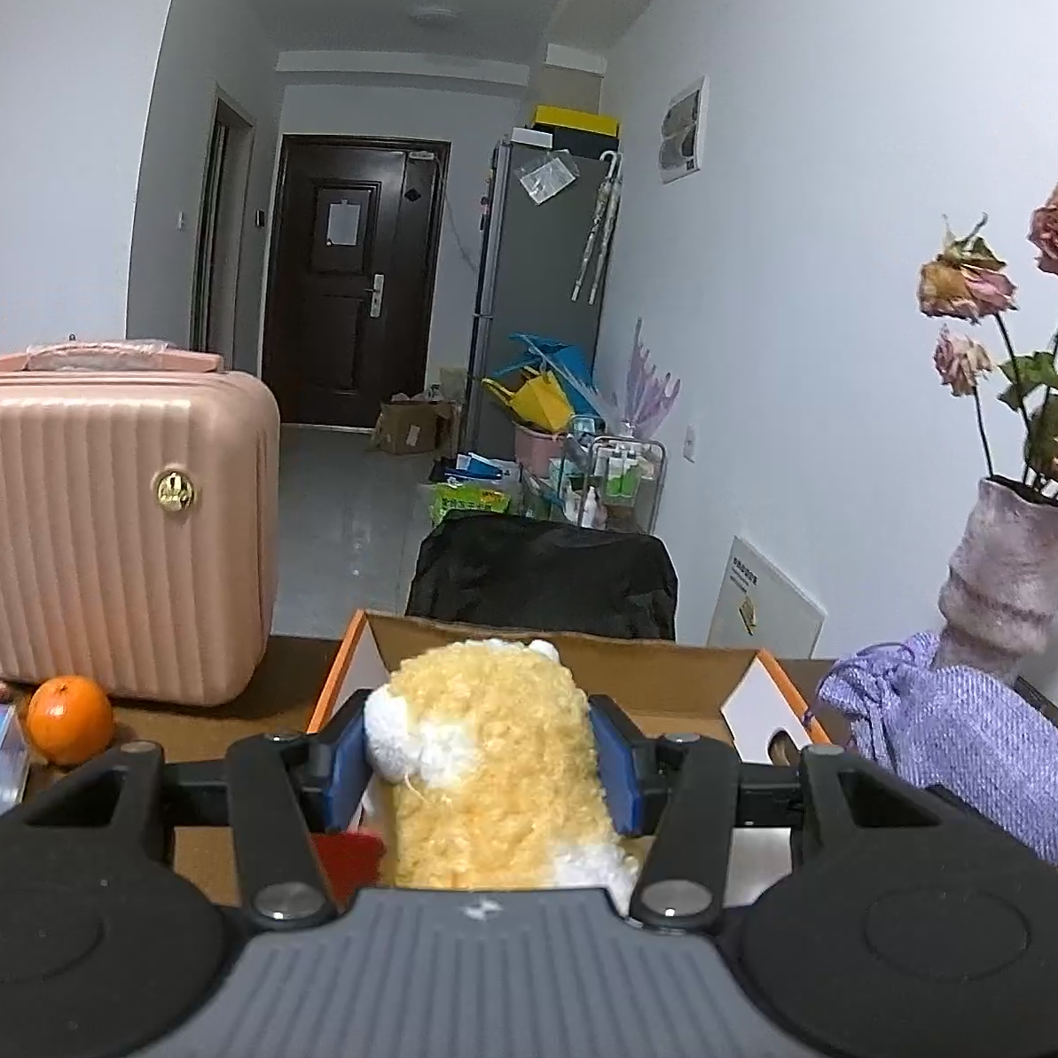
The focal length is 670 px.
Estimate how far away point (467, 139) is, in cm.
404.0
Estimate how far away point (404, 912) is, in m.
0.058
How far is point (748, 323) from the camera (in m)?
1.545
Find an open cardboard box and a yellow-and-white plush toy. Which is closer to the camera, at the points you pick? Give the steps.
Open cardboard box: pixel (663, 677), depth ≈ 52.4 cm
Yellow-and-white plush toy: pixel (498, 748), depth ≈ 11.8 cm
Comparison: 11.8 < 52.4
Closer: yellow-and-white plush toy
